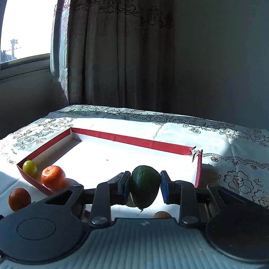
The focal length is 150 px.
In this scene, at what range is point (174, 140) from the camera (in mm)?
391

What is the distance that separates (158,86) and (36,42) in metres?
0.951

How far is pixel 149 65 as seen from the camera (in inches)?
41.32

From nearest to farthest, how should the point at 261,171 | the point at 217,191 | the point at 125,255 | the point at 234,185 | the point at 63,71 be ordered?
the point at 125,255 < the point at 217,191 < the point at 234,185 < the point at 261,171 < the point at 63,71

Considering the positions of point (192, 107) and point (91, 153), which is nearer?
point (91, 153)

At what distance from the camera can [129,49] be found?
2.723ft

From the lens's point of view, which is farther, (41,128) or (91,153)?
(41,128)

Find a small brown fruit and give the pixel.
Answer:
(162, 214)

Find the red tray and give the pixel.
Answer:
(130,140)

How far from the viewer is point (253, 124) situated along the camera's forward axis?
0.893 m

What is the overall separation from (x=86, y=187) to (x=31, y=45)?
0.895 meters

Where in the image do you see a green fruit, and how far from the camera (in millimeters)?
(30, 168), 239 millimeters

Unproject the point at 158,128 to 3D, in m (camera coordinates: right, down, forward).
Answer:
(0.069, -0.017, 0.448)

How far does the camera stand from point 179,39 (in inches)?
40.89

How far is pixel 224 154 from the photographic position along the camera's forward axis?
32.4 cm

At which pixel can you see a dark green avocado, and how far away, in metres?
(145,186), 0.115 metres

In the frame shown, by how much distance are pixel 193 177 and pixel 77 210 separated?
0.224 metres

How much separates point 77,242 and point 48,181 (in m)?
0.214

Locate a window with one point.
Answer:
(22,41)

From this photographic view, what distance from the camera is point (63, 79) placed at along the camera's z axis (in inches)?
27.21

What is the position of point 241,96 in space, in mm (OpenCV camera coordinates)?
(760, -275, 891)

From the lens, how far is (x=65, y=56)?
63.4cm
